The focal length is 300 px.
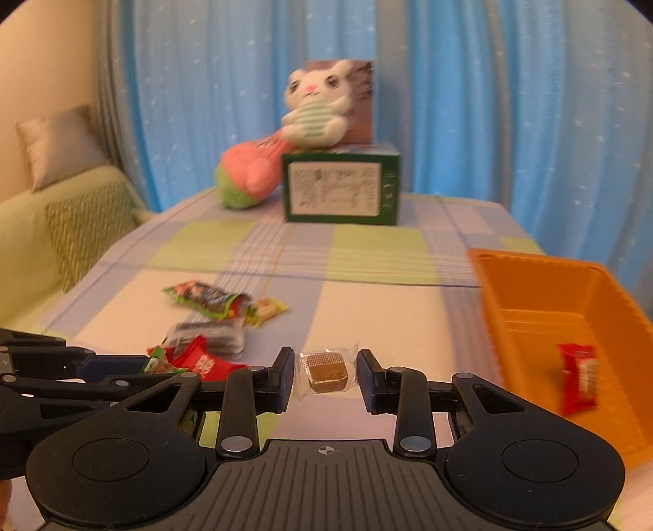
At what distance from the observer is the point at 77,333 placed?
0.295m

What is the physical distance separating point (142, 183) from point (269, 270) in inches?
49.18

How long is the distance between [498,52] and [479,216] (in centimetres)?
39.5

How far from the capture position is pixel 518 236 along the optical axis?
489mm

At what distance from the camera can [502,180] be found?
619 millimetres

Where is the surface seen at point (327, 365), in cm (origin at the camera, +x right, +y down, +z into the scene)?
(0.1, 3.5, 12.6)

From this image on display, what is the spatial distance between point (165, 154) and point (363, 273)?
1.174 m

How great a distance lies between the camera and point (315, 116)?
46.6 centimetres

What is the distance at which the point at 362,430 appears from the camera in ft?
0.697

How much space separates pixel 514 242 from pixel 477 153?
0.330 metres

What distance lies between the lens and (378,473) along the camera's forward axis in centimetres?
4.9

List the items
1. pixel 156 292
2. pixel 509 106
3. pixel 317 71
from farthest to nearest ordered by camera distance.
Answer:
pixel 509 106
pixel 317 71
pixel 156 292

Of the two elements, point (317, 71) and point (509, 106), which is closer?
point (317, 71)

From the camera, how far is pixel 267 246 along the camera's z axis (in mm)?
462

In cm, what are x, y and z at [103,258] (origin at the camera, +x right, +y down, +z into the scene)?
(-41.6, -4.5, 46.1)

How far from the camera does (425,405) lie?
0.073 metres

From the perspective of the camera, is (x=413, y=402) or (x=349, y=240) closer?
(x=413, y=402)

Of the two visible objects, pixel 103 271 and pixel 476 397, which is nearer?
pixel 476 397

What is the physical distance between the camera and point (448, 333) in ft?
0.972

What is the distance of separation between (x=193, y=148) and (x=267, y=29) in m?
0.567

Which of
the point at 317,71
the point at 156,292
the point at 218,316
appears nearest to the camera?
the point at 218,316

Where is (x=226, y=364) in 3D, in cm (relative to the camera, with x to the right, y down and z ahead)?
(-8.3, 6.8, 24.0)

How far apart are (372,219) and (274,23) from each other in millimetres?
721
